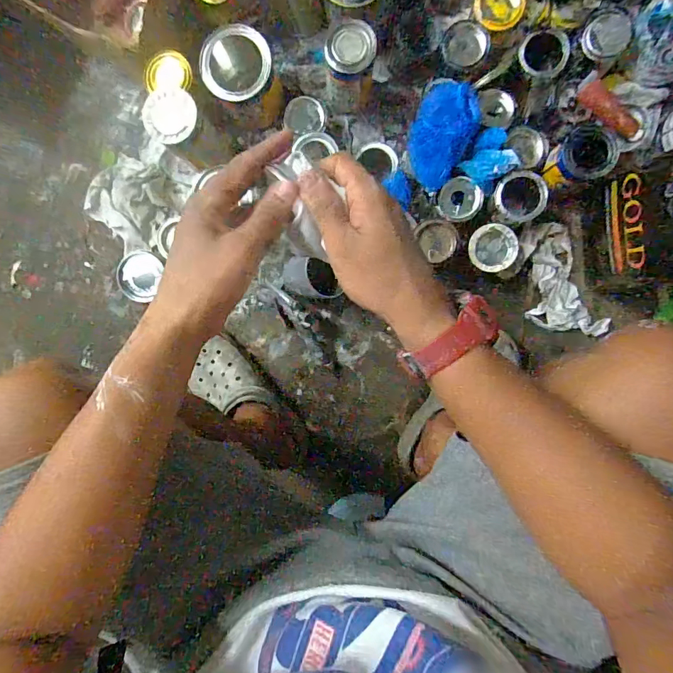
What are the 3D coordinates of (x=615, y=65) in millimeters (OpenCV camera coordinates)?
(413, -401, 646)

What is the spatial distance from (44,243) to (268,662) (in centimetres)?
81.4

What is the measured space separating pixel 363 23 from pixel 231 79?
0.243m

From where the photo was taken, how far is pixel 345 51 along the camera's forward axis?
1.971 ft

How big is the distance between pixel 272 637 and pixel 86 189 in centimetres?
78.3

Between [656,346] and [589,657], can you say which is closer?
[589,657]

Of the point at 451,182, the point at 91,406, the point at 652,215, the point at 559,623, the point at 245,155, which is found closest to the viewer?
the point at 91,406

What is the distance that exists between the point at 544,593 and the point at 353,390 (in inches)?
17.90

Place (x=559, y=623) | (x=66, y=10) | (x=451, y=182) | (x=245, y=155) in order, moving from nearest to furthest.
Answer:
(x=245, y=155), (x=559, y=623), (x=451, y=182), (x=66, y=10)

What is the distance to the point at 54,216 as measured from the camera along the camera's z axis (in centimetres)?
80.4

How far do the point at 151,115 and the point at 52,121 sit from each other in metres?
0.350

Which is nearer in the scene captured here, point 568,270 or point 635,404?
point 635,404

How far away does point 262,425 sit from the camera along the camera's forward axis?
2.272 feet

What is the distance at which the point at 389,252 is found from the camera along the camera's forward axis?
304 mm

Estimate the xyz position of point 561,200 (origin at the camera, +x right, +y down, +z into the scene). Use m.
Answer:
(0.343, -0.208, 0.669)

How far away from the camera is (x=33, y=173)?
0.787m

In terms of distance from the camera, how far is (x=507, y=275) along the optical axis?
28.45 inches

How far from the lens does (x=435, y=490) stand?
1.536 ft

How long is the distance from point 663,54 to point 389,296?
2.091 ft

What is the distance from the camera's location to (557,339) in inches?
29.42

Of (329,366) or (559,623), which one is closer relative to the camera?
(559,623)

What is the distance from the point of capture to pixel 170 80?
1.981ft

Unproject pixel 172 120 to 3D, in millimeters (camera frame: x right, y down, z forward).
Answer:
(-216, -285, 563)
